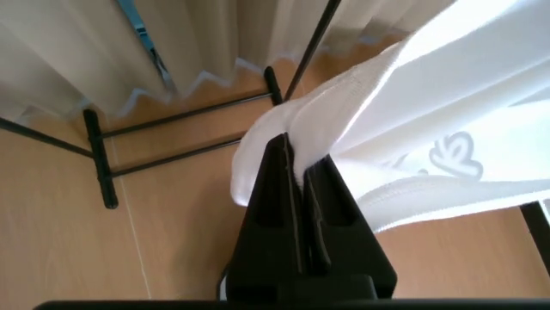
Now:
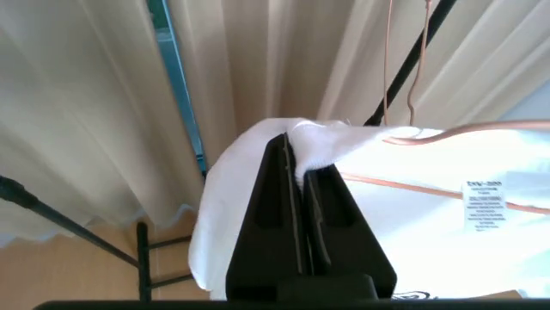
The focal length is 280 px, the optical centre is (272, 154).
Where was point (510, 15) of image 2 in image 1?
out of view
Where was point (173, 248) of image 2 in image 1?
[130, 136]
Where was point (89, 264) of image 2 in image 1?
[37, 157]
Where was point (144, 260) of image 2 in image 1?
[99, 150]
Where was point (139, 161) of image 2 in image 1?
[46, 23]
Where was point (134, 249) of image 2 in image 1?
[85, 139]
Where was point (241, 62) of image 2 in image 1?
out of view
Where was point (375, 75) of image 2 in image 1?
out of view
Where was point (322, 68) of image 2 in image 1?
out of view
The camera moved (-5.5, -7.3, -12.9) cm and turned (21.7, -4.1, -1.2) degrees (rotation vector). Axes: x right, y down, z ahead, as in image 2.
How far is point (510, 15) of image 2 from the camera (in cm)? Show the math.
Same point in image 1: out of view, so can't triangulate
Estimated depth ≈ 69.4 cm
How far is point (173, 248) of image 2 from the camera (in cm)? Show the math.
Same point in image 1: (130, 136)
Lens distortion: small
With the camera's turn undone = (130, 136) rotated by (-21.7, 4.1, 1.2) degrees = (148, 241)
Disparity in x = 148 - 173 = -25 px
Pixels from centre = 148 - 272 = -124 px
Depth = (focal length × move right - pixels from centre × move ahead) / disparity = (280 × (-5.5) - (-124) × (-12.9)) / (-25) = (-1540 - 1599.6) / (-25) = -3139.6 / (-25) = 125.6 cm
